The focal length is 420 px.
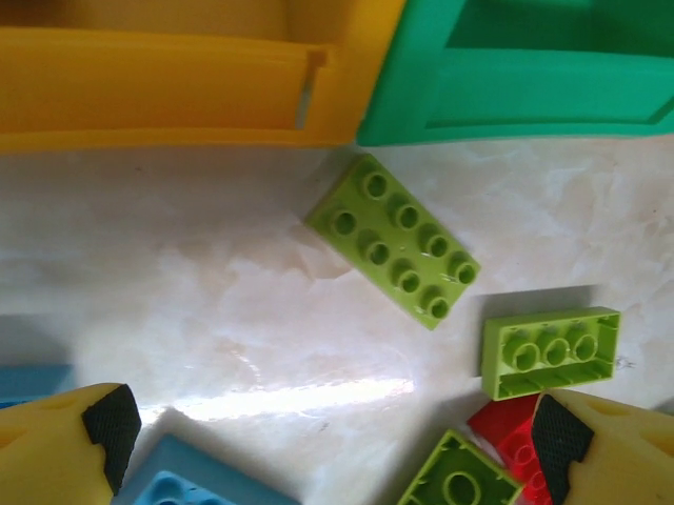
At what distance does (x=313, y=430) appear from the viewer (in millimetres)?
159

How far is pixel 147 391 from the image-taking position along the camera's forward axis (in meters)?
0.137

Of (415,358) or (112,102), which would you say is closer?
(112,102)

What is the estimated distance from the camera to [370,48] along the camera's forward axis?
0.085 meters

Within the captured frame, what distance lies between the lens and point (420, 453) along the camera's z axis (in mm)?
176

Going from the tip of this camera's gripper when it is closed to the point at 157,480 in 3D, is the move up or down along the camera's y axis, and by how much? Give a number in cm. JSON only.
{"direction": "down", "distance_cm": 3.4}

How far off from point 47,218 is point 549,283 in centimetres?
19.1

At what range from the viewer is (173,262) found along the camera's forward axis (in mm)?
133

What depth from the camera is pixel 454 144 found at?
0.156 meters

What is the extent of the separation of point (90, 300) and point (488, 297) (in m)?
0.148

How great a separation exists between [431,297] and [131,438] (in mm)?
102

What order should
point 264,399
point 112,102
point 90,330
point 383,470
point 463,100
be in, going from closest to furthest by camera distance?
point 112,102 → point 463,100 → point 90,330 → point 264,399 → point 383,470

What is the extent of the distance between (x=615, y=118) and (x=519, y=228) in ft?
0.179

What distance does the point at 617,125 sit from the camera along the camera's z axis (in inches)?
5.21

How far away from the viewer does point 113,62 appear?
0.080 m

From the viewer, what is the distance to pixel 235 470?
0.494 feet

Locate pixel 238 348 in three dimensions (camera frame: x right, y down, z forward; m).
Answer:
(-0.032, 0.032, 0.144)

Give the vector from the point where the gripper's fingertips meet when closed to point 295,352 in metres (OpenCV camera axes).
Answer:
(-0.013, 0.001, 0.057)

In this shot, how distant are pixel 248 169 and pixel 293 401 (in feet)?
0.280

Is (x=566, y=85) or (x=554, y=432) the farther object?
(x=566, y=85)

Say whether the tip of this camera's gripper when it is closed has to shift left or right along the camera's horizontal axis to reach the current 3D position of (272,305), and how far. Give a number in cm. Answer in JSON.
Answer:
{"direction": "left", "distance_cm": 2.1}

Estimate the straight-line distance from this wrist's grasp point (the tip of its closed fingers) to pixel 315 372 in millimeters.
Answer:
62

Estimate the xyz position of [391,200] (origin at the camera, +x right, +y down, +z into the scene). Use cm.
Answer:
(2.1, -1.9, 14.1)

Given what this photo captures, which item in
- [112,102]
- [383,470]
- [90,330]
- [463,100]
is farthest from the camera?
[383,470]

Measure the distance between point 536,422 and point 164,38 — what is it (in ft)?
0.372

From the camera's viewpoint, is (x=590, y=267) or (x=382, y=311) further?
(x=590, y=267)

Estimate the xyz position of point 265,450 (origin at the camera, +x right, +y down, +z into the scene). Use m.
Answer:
(-0.024, 0.073, 0.154)
